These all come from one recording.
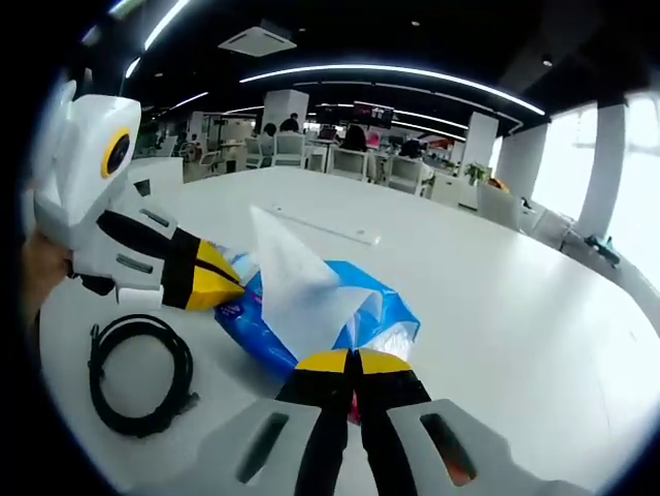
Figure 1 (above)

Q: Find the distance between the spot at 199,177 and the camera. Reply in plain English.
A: The spot at 199,177 sits about 3024 millimetres away.
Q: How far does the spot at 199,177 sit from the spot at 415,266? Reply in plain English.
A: I get 4012 millimetres.
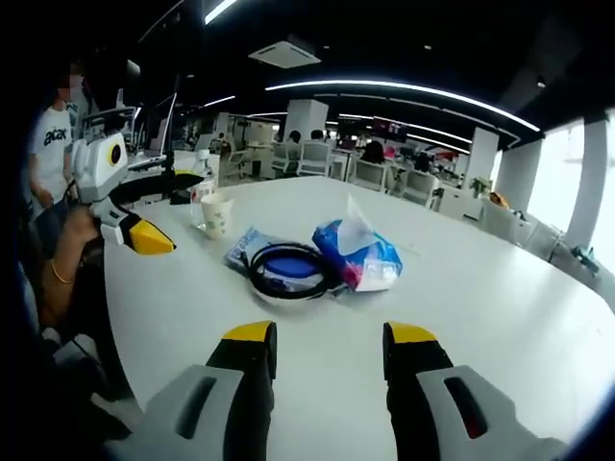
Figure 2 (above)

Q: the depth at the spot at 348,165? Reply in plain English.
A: It's 3835 millimetres away.
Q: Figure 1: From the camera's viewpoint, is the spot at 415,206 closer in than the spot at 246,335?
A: Nope
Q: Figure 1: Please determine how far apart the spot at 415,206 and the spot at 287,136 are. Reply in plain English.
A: Somewhere around 2687 millimetres.
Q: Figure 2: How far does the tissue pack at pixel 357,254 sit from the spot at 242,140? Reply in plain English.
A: ~5871 millimetres
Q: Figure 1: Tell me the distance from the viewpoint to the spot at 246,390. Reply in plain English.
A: 135 millimetres.
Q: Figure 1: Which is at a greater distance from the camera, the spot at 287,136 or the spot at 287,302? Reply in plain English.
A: It's the spot at 287,136.
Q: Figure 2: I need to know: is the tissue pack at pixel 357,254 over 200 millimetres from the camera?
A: Yep
